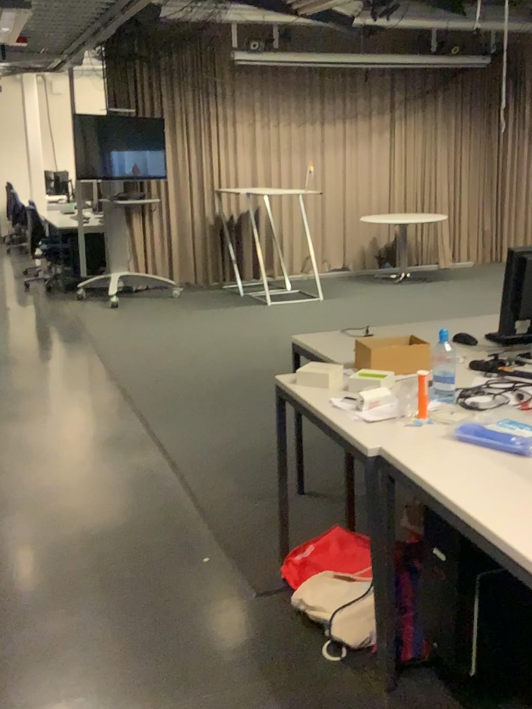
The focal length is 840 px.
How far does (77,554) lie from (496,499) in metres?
1.90

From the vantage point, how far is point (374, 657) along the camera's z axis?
99.6 inches

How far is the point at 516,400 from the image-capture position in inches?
103

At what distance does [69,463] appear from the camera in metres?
4.26

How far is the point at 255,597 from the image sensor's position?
2982 mm

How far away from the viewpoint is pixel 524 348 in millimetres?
3072

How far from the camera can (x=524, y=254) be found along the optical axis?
3.06 m

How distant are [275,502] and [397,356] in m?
0.85

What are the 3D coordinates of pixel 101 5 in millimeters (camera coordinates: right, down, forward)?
(-728, -1543, 3682)

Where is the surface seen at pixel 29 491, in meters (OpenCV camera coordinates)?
(-1.07, 0.62, 3.94)

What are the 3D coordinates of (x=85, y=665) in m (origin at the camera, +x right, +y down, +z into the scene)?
(-0.54, 0.94, 2.63)

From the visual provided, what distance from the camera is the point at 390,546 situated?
2.35 meters

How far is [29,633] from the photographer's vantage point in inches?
110

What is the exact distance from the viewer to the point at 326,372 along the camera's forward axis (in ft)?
9.77
